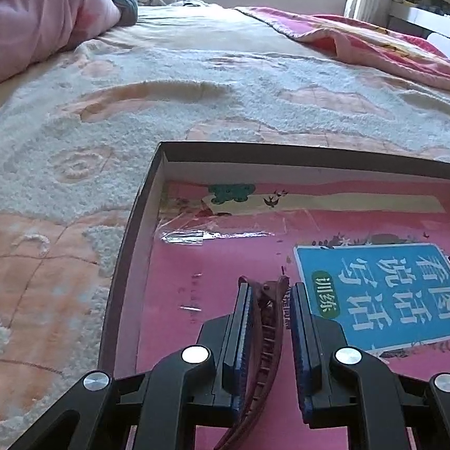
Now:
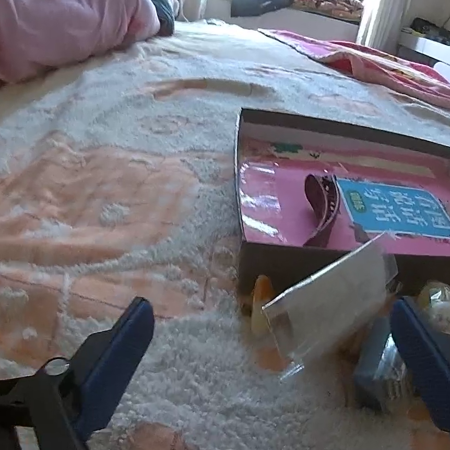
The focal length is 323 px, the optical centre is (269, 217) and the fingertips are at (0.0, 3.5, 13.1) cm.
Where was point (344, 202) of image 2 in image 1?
[306, 304]
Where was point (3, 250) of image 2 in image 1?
out of view
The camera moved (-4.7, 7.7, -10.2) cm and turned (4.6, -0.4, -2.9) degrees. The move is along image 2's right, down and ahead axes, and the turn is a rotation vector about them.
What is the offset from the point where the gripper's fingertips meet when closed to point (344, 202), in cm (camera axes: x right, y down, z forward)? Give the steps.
Match in image 1: (306, 304)
Lens distortion: small
Corrected for the turn = (306, 304) rotated by (-4.6, 0.4, 2.9) degrees = (304, 334)
Parallax in y = 334 - 202 = 132 px
Pixels from centre = 334 - 217 = 117 px
Depth = (focal length * move down - pixels from centre * move ahead) / parallax = (323 * 7.7 - 117 * (-10.2)) / 132 = (2487.1 - (-1193.4)) / 132 = 3680.5 / 132 = 27.9 cm
Right of the camera = (x - centre x) * depth / focal length = (344 - 269) * 27.9 / 323 = 6.5 cm
Down from the camera = (y - centre y) * depth / focal length = (202 - 217) * 27.9 / 323 = -1.3 cm
Offset = (right, down, depth) - fingertips = (6.5, -1.3, 27.9) - (0.0, 3.5, 13.1) = (6.5, -4.8, 14.8) cm
If I closed now, would that point be between the fingertips? no
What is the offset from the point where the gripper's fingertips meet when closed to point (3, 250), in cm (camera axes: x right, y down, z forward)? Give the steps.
Match in image 1: out of view, so can't triangulate
Estimated depth ~ 16.2 cm
Right of the camera ~ -17.9 cm
Down from the camera ~ 2.3 cm
Offset = (right, down, depth) - fingertips = (-17.9, 2.3, 16.2) - (0.0, 3.5, 13.1) = (-17.9, -1.2, 3.1) cm
If I closed now, would that point be between the fingertips? no
